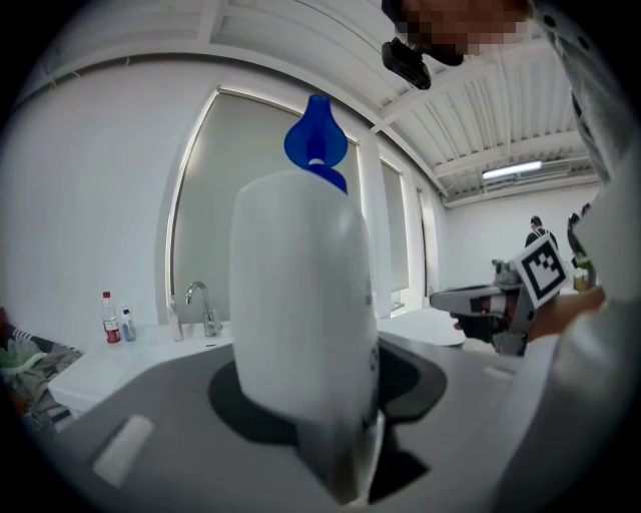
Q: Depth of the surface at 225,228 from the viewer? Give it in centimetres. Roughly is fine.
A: about 82 cm
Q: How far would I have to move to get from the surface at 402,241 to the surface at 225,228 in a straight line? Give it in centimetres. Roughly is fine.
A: about 201 cm
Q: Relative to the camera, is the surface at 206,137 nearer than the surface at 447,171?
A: yes
